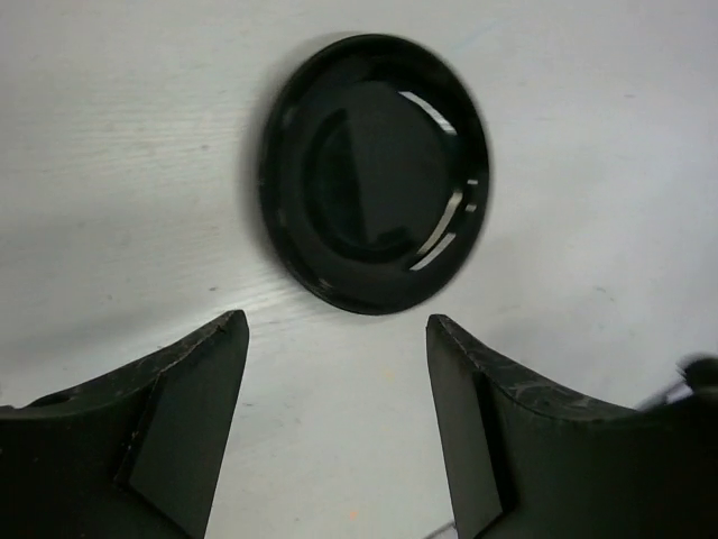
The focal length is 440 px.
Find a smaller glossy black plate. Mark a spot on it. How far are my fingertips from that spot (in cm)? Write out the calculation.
Where the fingertips would meet: pixel (334, 323), depth ≈ 14.9 cm
Smaller glossy black plate: pixel (375, 152), depth ≈ 24.2 cm
Forward = object depth - fingertip depth = 24.2 - 14.9 = 9.3 cm
Right of the fingertips ≈ 1.9 cm
Down from the fingertips ≈ -8.3 cm
Straight-line distance = √(forward² + right² + down²) = √(9.3² + 1.9² + (-8.3)²) = 12.6 cm
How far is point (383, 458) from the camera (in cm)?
28.7
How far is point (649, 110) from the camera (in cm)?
36.3
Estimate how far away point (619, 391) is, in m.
0.413
